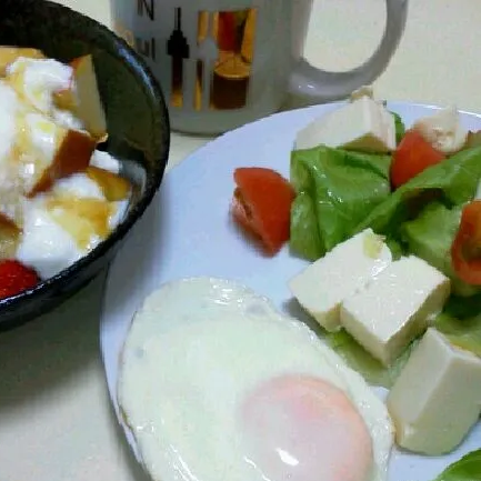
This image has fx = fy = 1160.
[INFO] deeper object, the egg yolk vs the green lettuce leaf at 333,196: green lettuce leaf
[INFO] est. distance the strawberry at 7,280 to the tomato slice at 263,206 (mm): 96
[INFO] sensor-to-tomato slice at 263,206 distance (mm): 403
[INFO] the egg yolk at 306,436 ↔ the white tofu block at 394,307 distance (mm): 54
